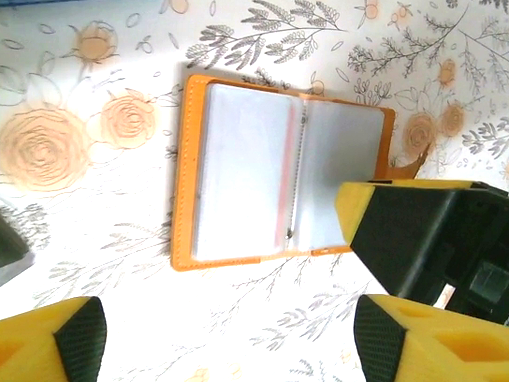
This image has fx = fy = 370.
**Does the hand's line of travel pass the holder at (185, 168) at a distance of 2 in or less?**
Yep

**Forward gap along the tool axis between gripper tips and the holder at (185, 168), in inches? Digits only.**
4.2

